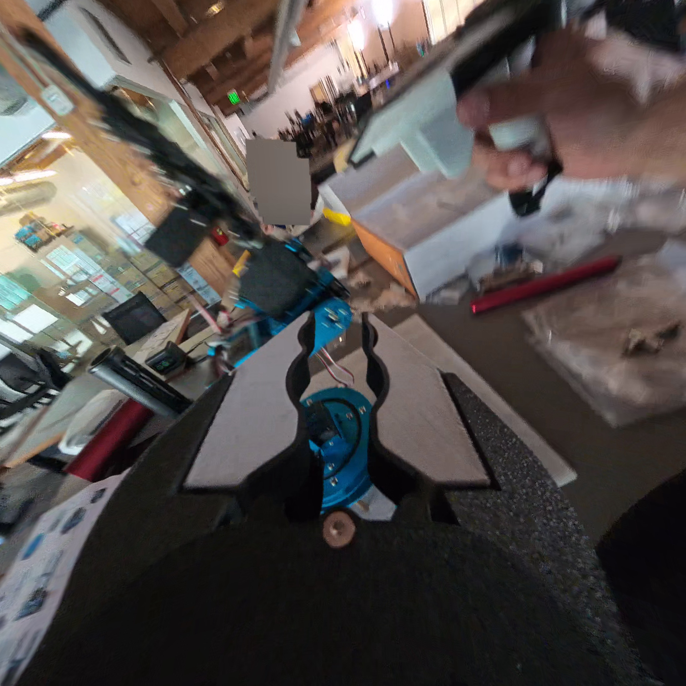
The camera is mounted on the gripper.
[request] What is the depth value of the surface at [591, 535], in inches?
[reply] 8.3 inches
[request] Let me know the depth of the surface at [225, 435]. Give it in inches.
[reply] 2.9 inches
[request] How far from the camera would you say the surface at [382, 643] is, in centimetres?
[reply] 4.0 centimetres
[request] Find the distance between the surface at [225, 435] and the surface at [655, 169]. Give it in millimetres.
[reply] 286 millimetres
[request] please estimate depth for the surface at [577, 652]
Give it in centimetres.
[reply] 3.9 centimetres
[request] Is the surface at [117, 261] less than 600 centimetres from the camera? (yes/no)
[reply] yes
